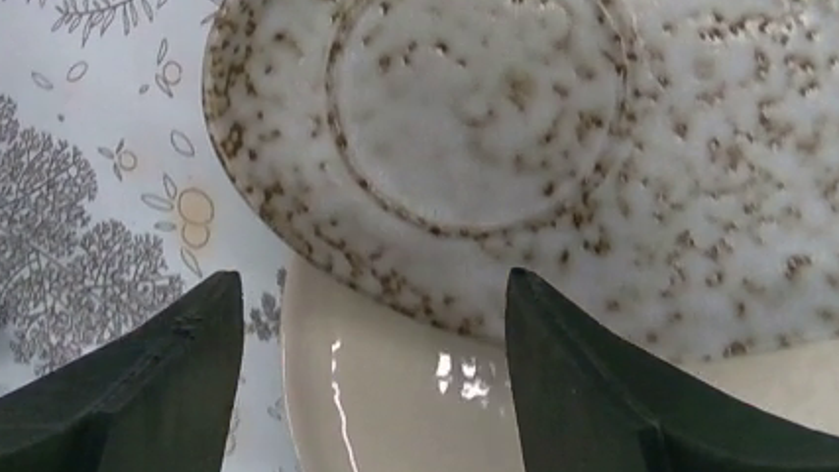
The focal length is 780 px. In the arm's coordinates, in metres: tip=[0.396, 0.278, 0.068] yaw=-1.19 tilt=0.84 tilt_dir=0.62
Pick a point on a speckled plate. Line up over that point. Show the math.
Speckled plate: at (665, 54)
Spot straight below the gripper: (405, 268)
Offset right in the image ≈ 0.056 m
Offset up in the image ≈ 0.048 m
Image right, in the arm's axes = (cos(yaw), sin(yaw)) = (cos(-1.19), sin(-1.19)) = (0.372, -0.928)
Image up, in the arm's axes = (-sin(yaw), cos(yaw)) = (0.928, 0.372)
Move = offset right · image right + offset up · image up = 0.056 · (0.372, -0.928) + 0.048 · (0.928, 0.372) = (0.065, -0.034) m
Goal = tip + move = (0.396, 0.278) + (0.065, -0.034) = (0.461, 0.244) m
Distance to move = √(0.065² + (-0.034)²) = 0.073 m
Lined up to begin with (within 0.02 m)? 0.073 ≥ 0.02, so no
